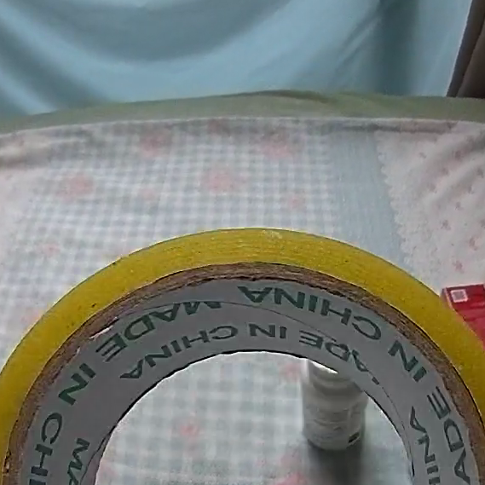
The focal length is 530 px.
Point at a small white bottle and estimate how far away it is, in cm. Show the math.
Location: (334, 403)
Edge pixels: (303, 403), (364, 410)
Apparent size = √((364 − 303)² + (410 − 403)²) = 61 px
Actual size ≈ 4.3 cm
Depth = focal length × actual size / apparent size = 530 × 4.3 / 61 = 37.4 cm
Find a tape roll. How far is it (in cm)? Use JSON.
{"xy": [177, 303], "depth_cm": 9.3}
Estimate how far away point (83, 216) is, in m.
0.57
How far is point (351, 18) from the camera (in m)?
0.86
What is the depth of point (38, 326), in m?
0.09
